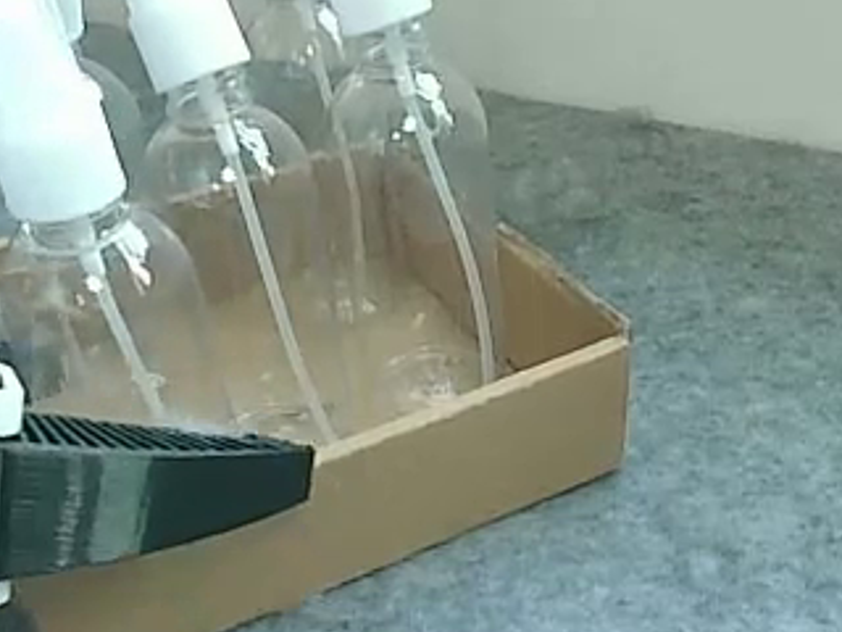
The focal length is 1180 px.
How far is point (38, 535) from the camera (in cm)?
20.4
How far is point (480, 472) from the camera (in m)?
0.287
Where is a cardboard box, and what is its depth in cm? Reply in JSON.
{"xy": [411, 483], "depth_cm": 27.8}
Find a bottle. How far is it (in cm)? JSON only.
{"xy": [230, 177], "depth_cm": 27.2}
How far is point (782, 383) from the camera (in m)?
0.338
